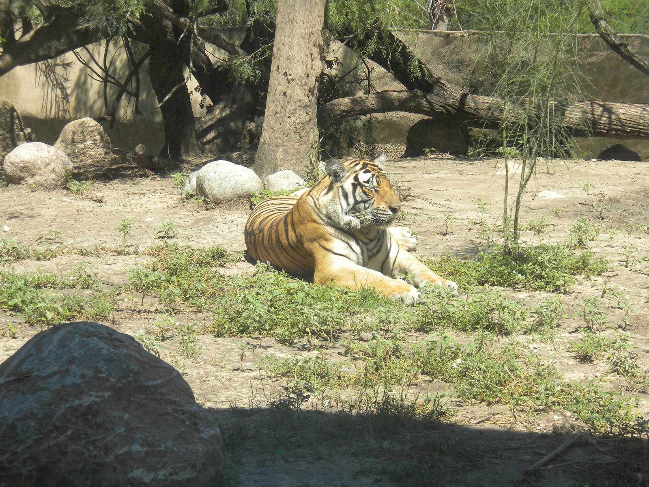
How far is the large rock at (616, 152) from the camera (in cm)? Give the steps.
Edge pixels: (596, 158), (641, 160)
Physical span ~ 35.3 cm
Span in pixels = sqrt((641 - 596)**2 + (160 - 158)**2) = 45 px
Focal length ~ 1880 px
Distance from the camera = focal length * physical span / span in pixels = 1880 * 35.3 / 45 = 1474.8 cm
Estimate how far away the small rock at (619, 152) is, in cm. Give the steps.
Edge pixels: (597, 157), (641, 159)
Physical span ~ 34.5 cm
Span in pixels = sqrt((641 - 597)**2 + (159 - 157)**2) = 44 px
Distance from the camera = focal length * physical span / span in pixels = 1880 * 34.5 / 44 = 1474.1 cm
